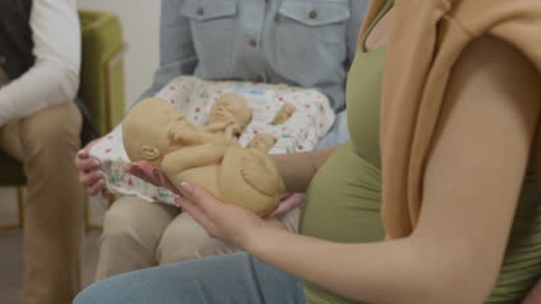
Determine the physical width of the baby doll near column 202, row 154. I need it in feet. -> The baby doll near column 202, row 154: about 0.5 feet.
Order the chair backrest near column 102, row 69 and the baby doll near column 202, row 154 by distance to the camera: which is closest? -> The baby doll, by the look of it.
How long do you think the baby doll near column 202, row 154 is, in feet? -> Roughly 0.9 feet at its longest.
